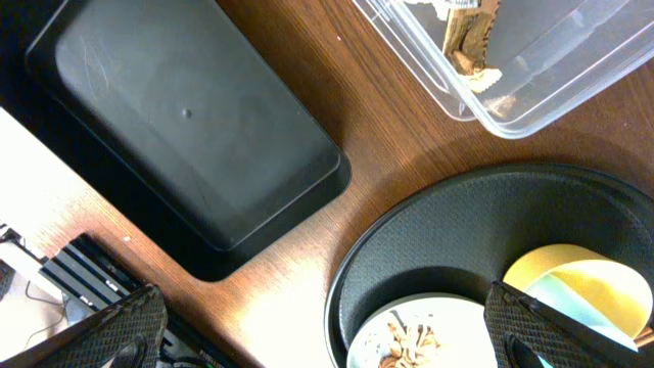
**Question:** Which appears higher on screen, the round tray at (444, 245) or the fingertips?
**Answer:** The round tray at (444, 245).

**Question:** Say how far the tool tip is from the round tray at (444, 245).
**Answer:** About 26.5 centimeters.

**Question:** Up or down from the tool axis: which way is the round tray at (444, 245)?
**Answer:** Down.

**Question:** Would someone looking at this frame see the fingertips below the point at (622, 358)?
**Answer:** No.

